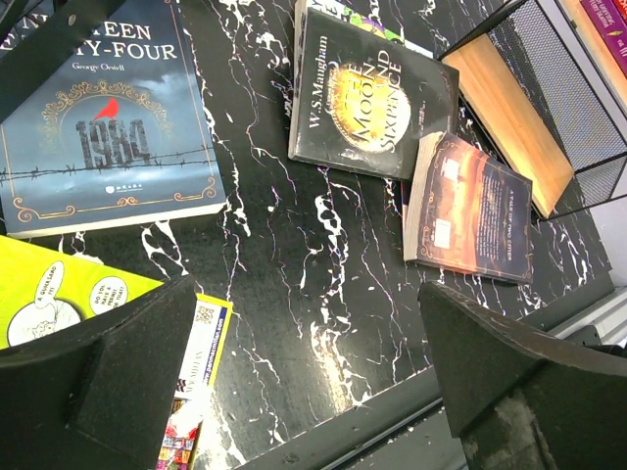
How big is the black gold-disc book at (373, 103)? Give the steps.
Real span ≈ 15.3 cm
Edges: (359, 172), (386, 40)
Span in pixels = √((386 − 359)² + (172 − 40)²) = 135 px
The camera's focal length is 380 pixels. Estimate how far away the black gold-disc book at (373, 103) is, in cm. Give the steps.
Distance = focal length × real span / span in pixels = 380 × 15.3 / 135 = 43.1 cm
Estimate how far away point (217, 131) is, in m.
0.351
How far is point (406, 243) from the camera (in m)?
0.424
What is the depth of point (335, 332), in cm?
35.8
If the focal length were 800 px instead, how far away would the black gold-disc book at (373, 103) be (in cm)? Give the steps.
Distance = focal length × real span / span in pixels = 800 × 15.3 / 135 = 90.7 cm
